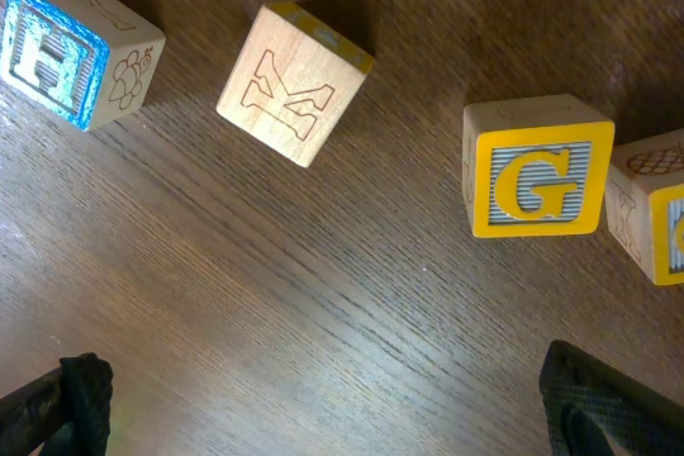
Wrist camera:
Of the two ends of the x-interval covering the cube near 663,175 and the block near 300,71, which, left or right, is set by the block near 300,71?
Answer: left
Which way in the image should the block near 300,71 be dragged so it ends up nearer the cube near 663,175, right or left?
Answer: right
